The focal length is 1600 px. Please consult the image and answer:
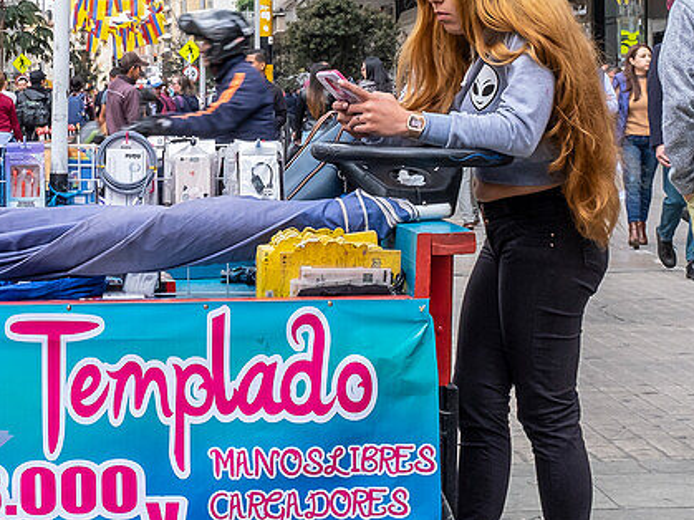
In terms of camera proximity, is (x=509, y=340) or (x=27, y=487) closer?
(x=27, y=487)

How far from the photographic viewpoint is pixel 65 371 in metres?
3.43

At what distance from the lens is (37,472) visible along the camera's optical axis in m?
3.45

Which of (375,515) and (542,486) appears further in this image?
(542,486)

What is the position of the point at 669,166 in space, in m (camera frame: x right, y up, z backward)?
(1.18, 0.35, -6.15)

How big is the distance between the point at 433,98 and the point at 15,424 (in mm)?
1533

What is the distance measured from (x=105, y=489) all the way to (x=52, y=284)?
1.56 feet

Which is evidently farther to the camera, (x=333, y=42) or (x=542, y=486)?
(x=333, y=42)

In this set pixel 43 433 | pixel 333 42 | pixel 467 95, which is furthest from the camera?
pixel 333 42

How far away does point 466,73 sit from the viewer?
4.24 meters

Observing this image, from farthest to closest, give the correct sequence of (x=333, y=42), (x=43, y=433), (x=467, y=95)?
(x=333, y=42) > (x=467, y=95) > (x=43, y=433)

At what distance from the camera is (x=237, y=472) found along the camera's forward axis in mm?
3513

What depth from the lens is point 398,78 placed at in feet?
14.8

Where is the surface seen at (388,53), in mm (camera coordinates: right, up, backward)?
(849, 4259, -33299)

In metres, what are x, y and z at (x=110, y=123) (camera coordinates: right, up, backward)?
(-2.92, 1.68, -19.61)

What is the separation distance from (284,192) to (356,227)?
0.90m

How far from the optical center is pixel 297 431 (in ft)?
11.6

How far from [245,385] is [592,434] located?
11.1ft

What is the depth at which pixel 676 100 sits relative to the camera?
19.1ft

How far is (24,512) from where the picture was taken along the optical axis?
11.3ft

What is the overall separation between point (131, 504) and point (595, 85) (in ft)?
5.20

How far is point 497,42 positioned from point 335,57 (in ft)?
86.1

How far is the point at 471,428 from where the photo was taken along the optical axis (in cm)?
425
